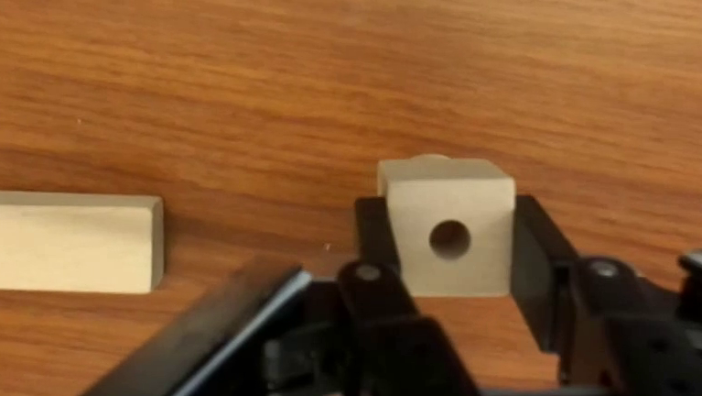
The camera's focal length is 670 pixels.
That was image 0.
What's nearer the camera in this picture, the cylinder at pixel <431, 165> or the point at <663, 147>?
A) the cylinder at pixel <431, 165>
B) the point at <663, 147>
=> A
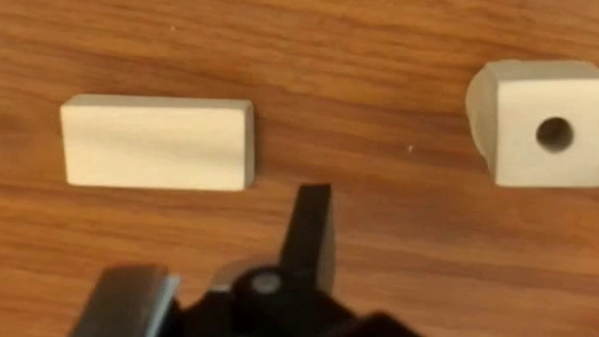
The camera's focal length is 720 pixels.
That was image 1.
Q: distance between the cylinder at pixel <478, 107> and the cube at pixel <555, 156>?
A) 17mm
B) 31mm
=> B
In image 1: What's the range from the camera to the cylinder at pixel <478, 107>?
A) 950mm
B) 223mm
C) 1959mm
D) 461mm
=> B
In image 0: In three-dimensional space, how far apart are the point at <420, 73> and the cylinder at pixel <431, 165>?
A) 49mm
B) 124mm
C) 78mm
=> A
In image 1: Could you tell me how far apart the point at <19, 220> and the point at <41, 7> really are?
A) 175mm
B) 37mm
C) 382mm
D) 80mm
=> D
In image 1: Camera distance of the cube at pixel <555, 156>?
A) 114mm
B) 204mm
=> B
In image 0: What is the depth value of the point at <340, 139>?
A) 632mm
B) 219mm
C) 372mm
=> B
